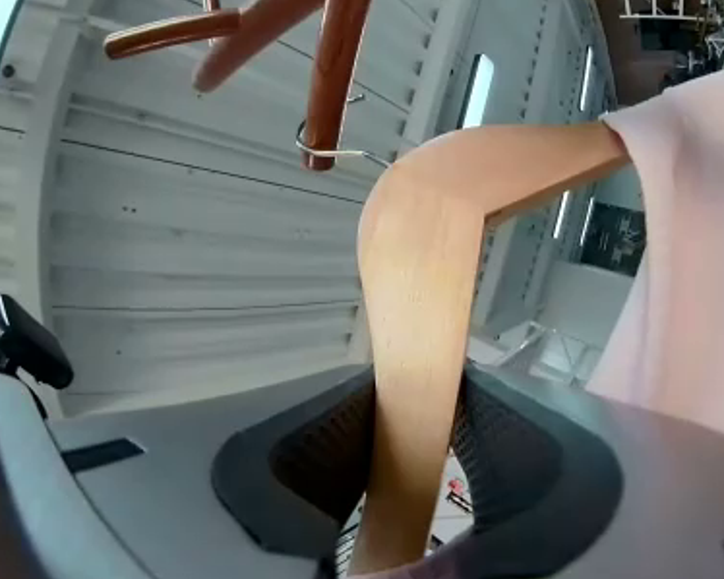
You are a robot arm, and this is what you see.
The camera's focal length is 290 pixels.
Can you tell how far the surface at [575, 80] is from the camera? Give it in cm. 321.3 centimeters
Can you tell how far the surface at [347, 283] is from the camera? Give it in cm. 215.1 centimeters
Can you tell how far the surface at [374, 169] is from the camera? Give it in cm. 187.8 centimeters
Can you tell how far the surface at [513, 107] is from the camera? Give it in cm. 257.3 centimeters
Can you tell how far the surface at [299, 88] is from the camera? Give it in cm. 135.0 centimeters
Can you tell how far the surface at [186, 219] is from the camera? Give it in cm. 135.3 centimeters
